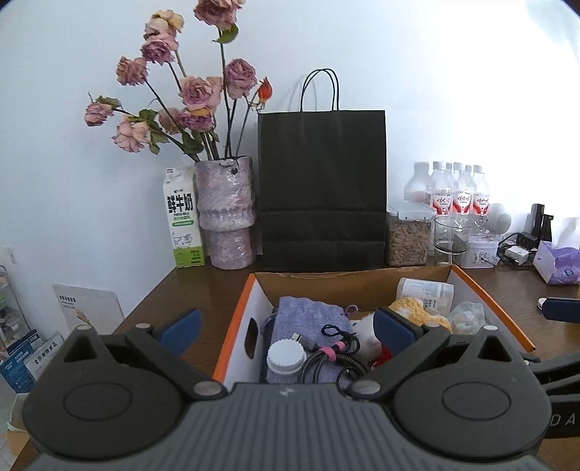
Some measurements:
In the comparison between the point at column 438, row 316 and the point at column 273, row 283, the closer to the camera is the point at column 438, row 316.
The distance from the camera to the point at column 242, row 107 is 56.2 centimetres.
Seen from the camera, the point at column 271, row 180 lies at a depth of 52.4 centimetres.
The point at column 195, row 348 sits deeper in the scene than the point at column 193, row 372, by 28.3 centimetres.
